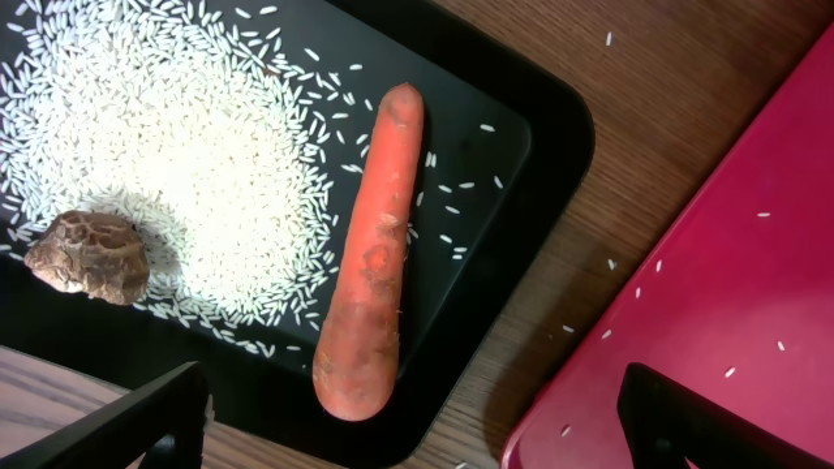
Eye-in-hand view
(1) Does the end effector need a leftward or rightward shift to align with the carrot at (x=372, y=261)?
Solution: left
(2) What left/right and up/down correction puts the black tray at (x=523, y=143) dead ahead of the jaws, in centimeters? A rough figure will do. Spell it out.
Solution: right: five centimetres / up: two centimetres
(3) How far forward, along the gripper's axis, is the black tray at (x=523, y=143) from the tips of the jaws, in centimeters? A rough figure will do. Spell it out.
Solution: thirteen centimetres
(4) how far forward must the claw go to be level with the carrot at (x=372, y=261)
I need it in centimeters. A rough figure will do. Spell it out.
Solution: nine centimetres
